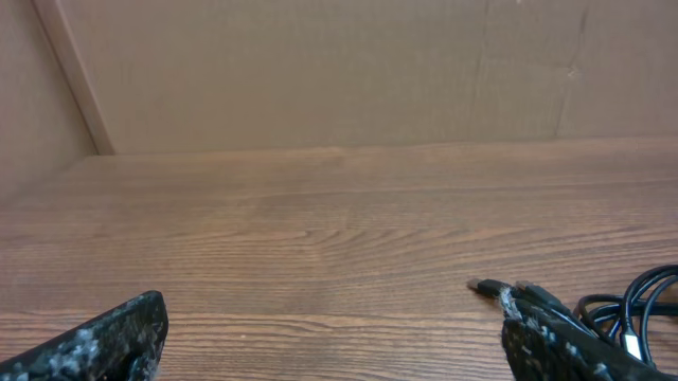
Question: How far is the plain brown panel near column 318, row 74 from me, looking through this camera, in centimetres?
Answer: 57 cm.

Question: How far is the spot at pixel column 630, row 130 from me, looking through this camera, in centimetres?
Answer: 58 cm.

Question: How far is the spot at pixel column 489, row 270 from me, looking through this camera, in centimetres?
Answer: 33 cm.

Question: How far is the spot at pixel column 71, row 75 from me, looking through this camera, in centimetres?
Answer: 60 cm.

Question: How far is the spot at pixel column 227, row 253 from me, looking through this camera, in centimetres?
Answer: 39 cm.

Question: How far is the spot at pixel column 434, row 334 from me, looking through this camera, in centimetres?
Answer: 28 cm.

